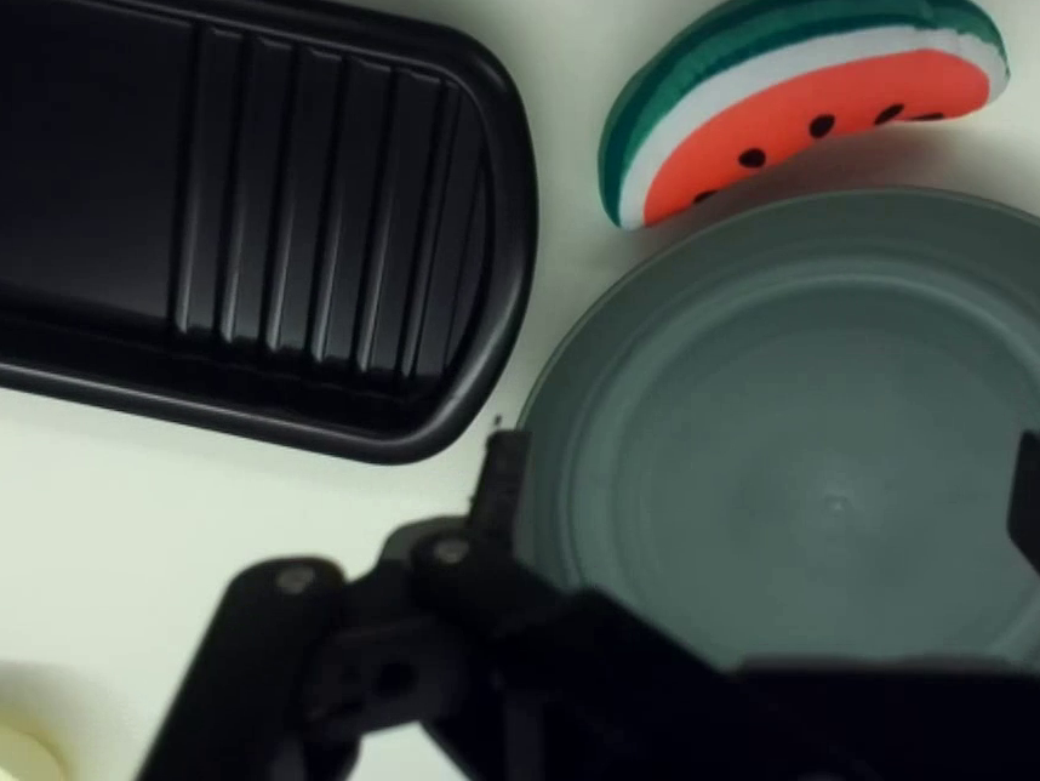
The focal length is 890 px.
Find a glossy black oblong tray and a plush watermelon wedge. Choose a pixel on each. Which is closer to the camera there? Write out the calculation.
Glossy black oblong tray: at (176, 209), depth ≈ 32.4 cm
Plush watermelon wedge: at (844, 51), depth ≈ 25.5 cm
Comparison: 25.5 < 32.4
Closer: plush watermelon wedge
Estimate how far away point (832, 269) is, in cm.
30.6
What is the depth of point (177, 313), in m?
0.335
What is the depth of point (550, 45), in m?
0.305
